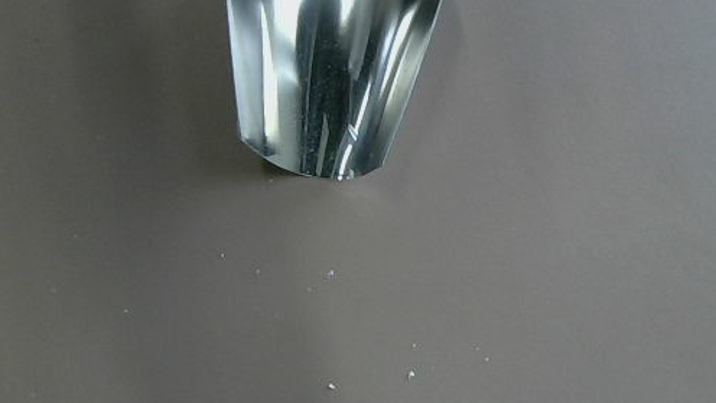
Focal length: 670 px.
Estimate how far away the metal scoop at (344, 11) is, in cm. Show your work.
Actual size ≈ 9.1 cm
Edges: (228, 11), (436, 11)
Size in pixels = 436 − 228 = 208 px
Depth = focal length × actual size / size in pixels = 670 × 9.1 / 208 = 29.3 cm
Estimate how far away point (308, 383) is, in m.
0.327
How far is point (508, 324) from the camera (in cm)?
32.8
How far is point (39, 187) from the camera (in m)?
0.325
